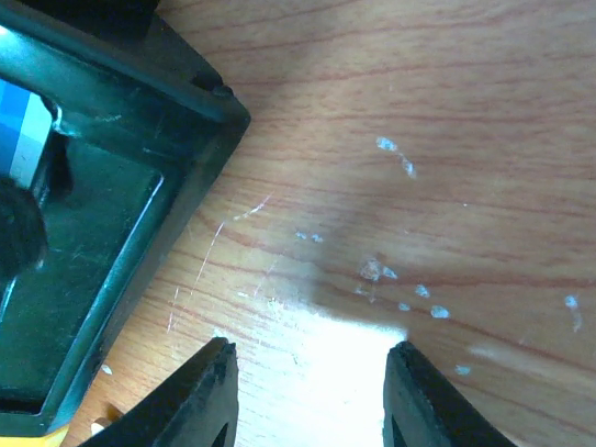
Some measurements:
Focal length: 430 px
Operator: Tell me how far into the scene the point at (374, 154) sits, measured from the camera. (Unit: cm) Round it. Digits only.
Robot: 9
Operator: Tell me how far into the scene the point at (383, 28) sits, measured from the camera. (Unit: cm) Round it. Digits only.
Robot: 8
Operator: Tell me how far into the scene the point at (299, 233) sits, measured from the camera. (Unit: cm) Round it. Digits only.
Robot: 10
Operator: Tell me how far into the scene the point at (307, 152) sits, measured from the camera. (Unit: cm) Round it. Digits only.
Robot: 10
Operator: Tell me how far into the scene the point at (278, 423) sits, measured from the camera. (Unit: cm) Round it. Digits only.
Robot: 12
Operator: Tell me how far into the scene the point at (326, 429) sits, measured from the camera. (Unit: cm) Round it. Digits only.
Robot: 11
